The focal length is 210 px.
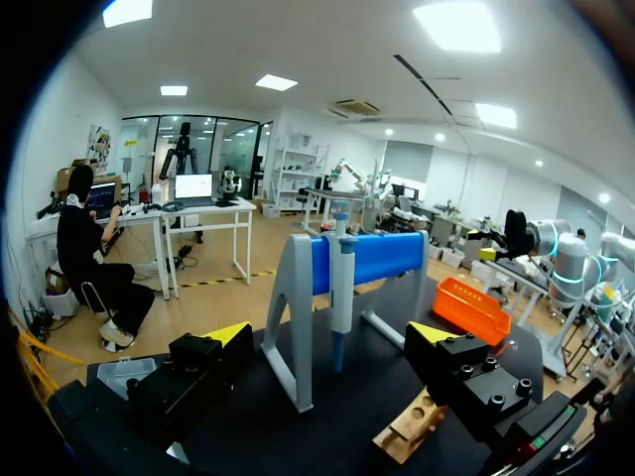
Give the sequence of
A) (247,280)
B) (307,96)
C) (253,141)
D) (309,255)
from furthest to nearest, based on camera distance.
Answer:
(253,141)
(307,96)
(247,280)
(309,255)

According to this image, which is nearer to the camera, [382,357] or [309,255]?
[309,255]

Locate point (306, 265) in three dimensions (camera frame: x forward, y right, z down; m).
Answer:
(0.231, -0.024, 0.019)

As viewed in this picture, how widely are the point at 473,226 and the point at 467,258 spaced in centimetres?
75.7

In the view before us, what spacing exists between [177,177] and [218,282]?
1.060 metres

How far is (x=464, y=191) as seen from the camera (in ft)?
13.920

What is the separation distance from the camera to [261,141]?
508.1 cm

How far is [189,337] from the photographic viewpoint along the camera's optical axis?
6.9cm

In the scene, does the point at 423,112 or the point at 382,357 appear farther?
the point at 423,112

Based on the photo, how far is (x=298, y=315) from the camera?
0.771 feet

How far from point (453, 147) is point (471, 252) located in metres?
2.743

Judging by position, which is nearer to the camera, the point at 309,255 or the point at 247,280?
the point at 309,255

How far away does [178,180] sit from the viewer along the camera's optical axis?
1391 millimetres

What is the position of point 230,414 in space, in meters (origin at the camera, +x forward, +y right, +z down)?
(0.228, -0.153, 0.261)

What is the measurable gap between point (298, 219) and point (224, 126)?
334.3 cm

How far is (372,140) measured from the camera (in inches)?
222.40

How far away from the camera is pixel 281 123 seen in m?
4.043

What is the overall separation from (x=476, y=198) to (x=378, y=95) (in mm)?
3254

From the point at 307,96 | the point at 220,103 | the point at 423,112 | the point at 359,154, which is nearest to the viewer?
the point at 423,112

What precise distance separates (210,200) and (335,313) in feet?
5.706

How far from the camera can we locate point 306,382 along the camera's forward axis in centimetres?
25.7

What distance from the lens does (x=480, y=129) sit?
8.275ft

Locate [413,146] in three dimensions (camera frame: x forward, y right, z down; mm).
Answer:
(5186, 2444, -2926)
